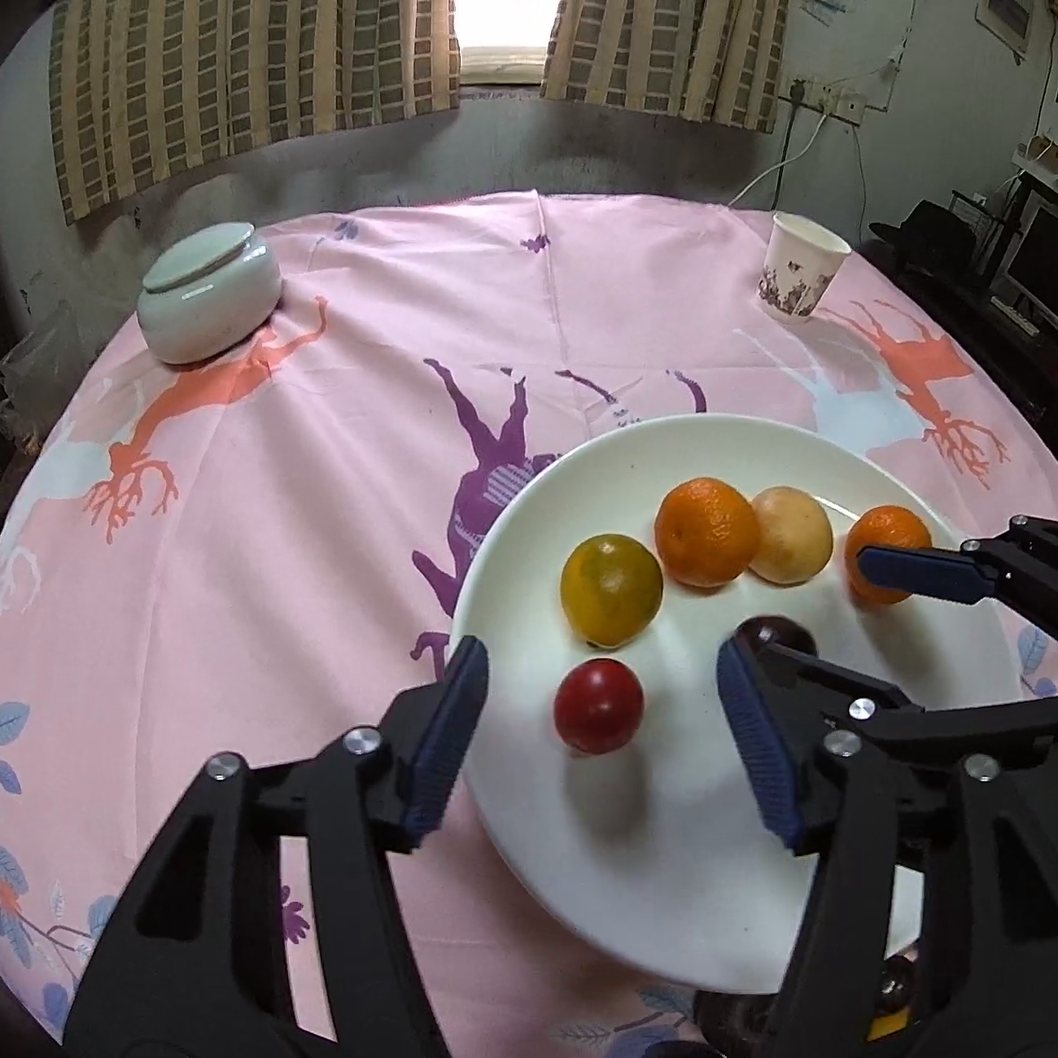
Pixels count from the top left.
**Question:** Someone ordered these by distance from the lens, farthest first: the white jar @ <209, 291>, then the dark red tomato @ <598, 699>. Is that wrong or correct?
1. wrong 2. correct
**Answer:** 2. correct

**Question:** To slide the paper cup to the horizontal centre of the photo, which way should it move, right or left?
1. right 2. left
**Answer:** 2. left

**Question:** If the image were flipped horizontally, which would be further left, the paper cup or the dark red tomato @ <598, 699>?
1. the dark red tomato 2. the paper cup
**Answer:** 2. the paper cup

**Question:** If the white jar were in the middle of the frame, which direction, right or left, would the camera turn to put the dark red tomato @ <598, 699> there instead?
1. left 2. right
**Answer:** 2. right

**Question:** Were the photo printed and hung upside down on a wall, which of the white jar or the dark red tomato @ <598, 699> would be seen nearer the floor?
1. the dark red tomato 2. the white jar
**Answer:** 2. the white jar

